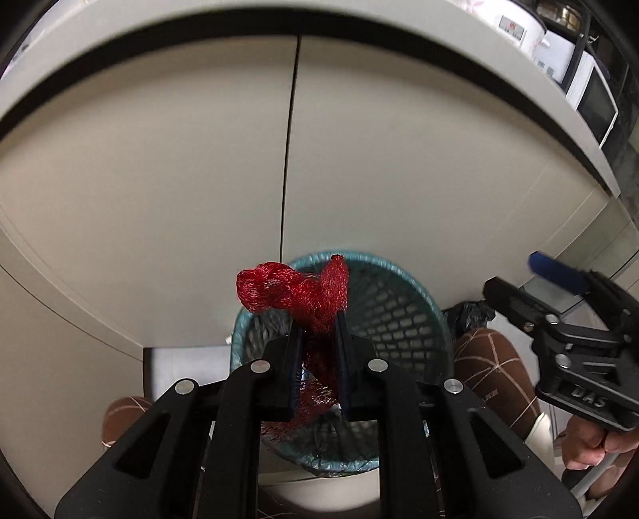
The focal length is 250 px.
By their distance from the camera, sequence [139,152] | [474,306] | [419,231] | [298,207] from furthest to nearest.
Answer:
1. [474,306]
2. [419,231]
3. [298,207]
4. [139,152]

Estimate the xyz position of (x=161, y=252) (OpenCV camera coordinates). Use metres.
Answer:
(-0.189, -0.013, 0.255)

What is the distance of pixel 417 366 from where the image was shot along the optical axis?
32.1cm

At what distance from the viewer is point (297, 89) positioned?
14.2 cm

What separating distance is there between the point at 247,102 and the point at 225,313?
1.265ft

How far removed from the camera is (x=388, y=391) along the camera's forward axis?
63 millimetres

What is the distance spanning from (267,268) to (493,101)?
0.820 ft

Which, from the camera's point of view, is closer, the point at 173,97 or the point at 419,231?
the point at 173,97

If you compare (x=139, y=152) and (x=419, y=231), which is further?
(x=419, y=231)

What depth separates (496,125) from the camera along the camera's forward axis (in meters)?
0.174

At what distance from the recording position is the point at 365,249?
338 mm

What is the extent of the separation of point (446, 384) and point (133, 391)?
72.5 cm

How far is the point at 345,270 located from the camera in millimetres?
136

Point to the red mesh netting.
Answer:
(293,291)

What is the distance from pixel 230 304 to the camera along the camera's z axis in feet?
1.349

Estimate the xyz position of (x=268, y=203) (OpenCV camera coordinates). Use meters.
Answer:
(-0.048, -0.058, 0.235)

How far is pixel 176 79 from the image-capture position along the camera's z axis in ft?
0.359

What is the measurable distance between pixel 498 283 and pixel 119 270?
1.333 ft
